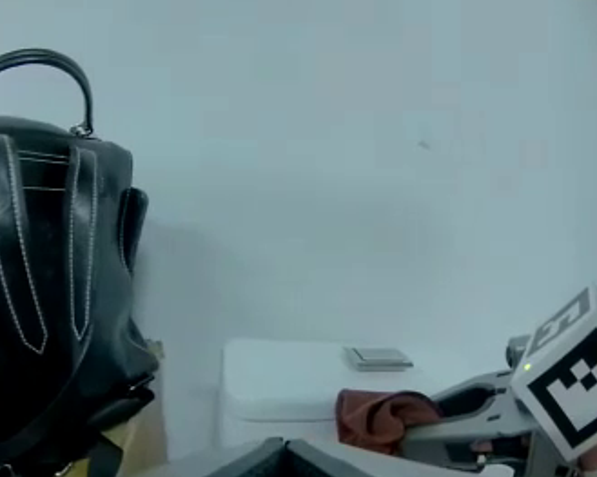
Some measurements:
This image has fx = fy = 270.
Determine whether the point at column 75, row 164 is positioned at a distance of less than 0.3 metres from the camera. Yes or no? yes
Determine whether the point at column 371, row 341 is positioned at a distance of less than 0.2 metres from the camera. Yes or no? no
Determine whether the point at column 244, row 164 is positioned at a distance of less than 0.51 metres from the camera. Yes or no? yes
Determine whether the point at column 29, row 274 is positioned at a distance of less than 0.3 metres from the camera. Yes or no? yes
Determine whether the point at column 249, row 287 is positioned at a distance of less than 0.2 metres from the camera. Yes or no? no
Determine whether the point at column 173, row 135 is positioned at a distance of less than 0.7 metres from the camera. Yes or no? yes
